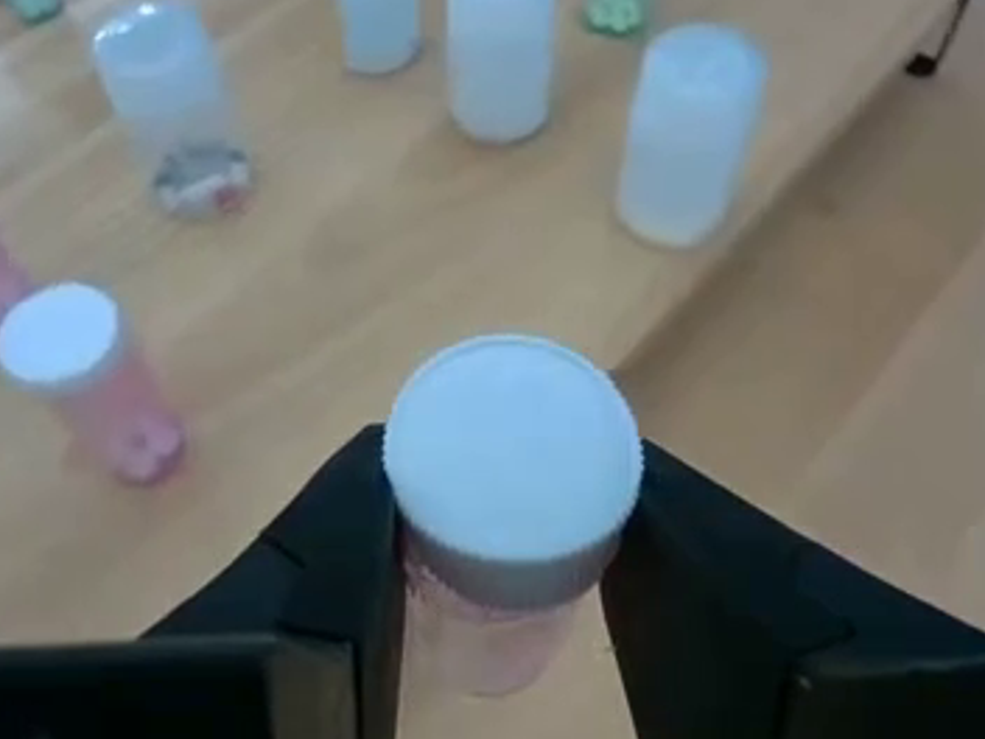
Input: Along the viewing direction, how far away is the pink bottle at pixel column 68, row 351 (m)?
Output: 0.199
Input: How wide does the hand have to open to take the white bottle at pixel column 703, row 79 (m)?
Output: 0.035
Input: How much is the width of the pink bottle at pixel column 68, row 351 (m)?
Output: 0.024
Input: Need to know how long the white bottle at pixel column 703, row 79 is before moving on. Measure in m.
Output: 0.068
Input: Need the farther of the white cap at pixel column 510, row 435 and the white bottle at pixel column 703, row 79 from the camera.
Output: white bottle
